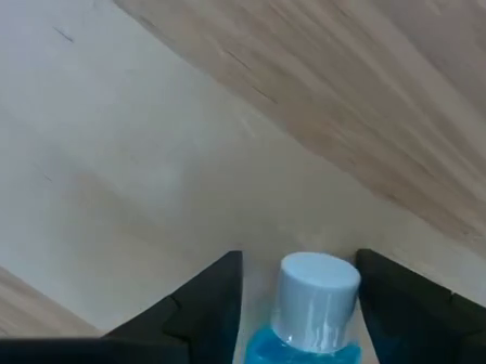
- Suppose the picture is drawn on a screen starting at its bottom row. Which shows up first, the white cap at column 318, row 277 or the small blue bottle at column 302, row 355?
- the small blue bottle
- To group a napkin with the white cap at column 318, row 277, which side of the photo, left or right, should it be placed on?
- right
